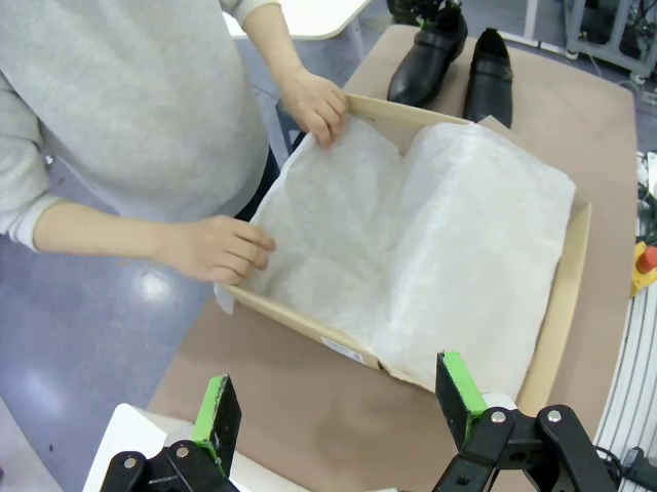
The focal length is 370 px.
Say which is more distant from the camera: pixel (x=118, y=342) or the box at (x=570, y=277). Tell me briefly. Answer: Of the two, pixel (x=118, y=342) and the box at (x=570, y=277), the farther is pixel (x=118, y=342).
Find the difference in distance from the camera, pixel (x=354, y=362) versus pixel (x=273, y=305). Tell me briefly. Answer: The distance from the camera to pixel (x=354, y=362) exceeds that to pixel (x=273, y=305) by 77 millimeters.
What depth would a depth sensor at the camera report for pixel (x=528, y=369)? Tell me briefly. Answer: The camera sees pixel (x=528, y=369) at a depth of 420 millimeters.
